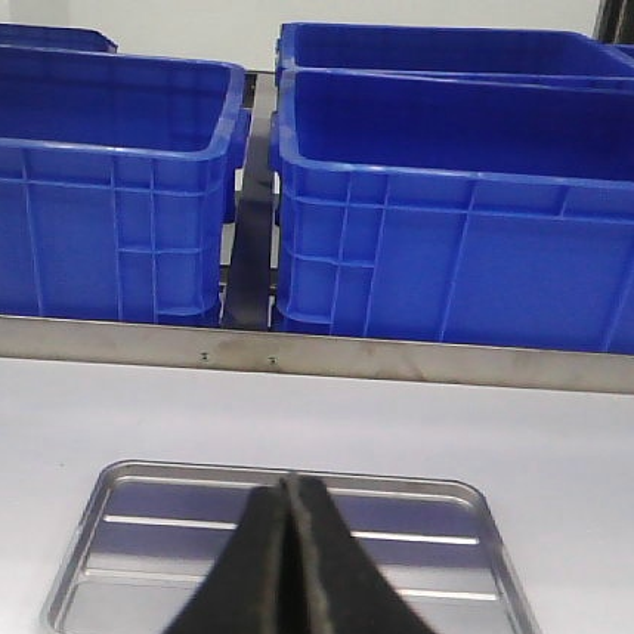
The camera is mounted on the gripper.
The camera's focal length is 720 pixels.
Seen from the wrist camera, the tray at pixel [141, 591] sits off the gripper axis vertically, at 16.8 cm down.
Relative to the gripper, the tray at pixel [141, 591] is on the left.
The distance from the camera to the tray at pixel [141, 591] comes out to 35.3 cm.
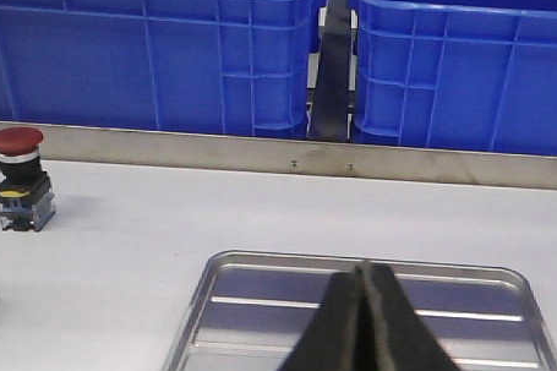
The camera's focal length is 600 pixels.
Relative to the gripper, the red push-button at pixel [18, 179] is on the left.
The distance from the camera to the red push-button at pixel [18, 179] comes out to 43.2 cm.
